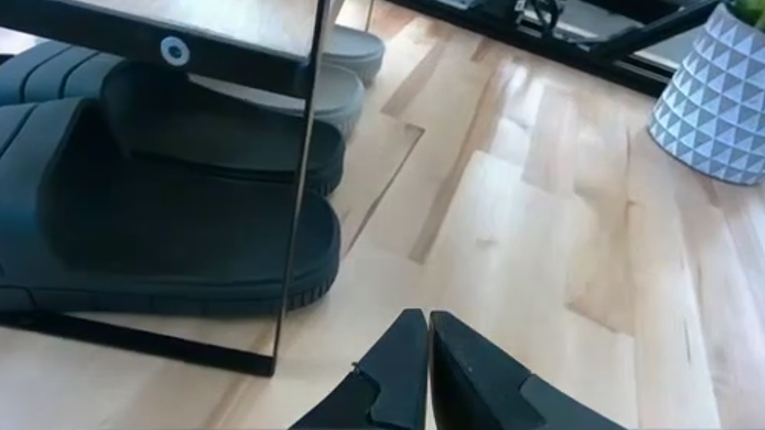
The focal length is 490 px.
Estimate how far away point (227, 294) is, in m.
0.24
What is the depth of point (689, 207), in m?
0.47
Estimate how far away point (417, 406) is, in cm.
6.4
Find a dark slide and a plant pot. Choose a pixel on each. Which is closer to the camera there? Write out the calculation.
Dark slide: pixel (49, 224), depth ≈ 20.3 cm
Plant pot: pixel (755, 88), depth ≈ 44.7 cm
Compare the depths: 20.3 < 44.7
Closer: dark slide
